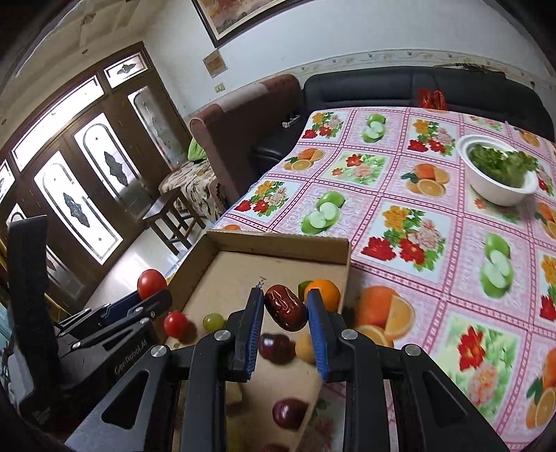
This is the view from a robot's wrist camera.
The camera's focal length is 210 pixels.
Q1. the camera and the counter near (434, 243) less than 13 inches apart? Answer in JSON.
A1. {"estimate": true}

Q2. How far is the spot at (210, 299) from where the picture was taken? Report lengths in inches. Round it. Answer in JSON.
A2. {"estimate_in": 10}

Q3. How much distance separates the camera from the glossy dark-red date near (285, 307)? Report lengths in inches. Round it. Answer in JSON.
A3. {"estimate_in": 5}

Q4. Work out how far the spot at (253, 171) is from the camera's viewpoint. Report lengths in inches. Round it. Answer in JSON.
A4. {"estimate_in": 56}

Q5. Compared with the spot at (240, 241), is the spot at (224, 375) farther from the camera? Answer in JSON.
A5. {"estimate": false}

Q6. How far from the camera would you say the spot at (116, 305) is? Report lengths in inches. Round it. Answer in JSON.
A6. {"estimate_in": 6}

